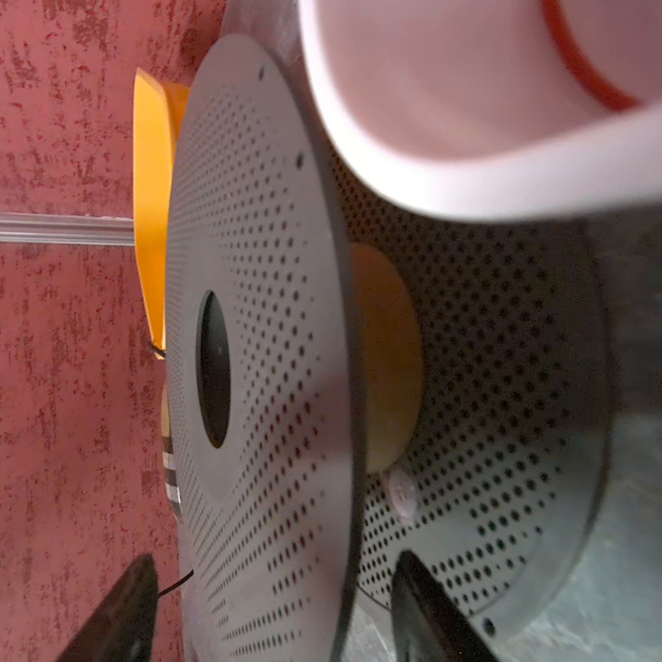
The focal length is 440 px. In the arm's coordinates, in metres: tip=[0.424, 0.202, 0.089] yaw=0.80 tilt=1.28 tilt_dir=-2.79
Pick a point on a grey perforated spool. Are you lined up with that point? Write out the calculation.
Grey perforated spool: pixel (260, 274)
Going straight down, the gripper lands at: (285, 575)
Error right in the picture ≈ -0.009 m
Error up in the picture ≈ 0.062 m
Picture right, in the arm's axes = (cos(yaw), sin(yaw)) = (cos(0.80), sin(0.80)) = (0.697, 0.717)
Picture up, in the arm's axes = (-sin(yaw), cos(yaw)) = (-0.717, 0.697)
Move = error right · picture right + error up · picture up = -0.009 · (0.697, 0.717) + 0.062 · (-0.717, 0.697) = (-0.051, 0.037) m
Target = tip + move = (0.424, 0.202) + (-0.051, 0.037) = (0.373, 0.239) m
Distance to move = √((-0.051)² + 0.037²) = 0.063 m
Lined up (within 0.02 m)? 0.063 ≥ 0.02, so no
